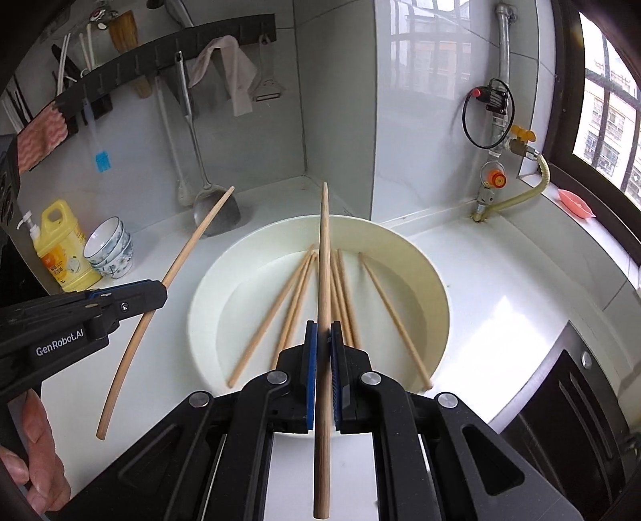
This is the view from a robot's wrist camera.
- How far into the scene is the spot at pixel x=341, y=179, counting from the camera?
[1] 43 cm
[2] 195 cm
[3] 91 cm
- 1
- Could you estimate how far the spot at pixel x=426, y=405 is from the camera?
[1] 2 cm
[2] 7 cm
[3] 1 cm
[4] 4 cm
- 2
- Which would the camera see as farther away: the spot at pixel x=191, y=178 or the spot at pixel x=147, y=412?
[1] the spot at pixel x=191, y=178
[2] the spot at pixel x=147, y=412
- 1
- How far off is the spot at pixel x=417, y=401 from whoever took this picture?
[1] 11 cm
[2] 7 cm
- 2
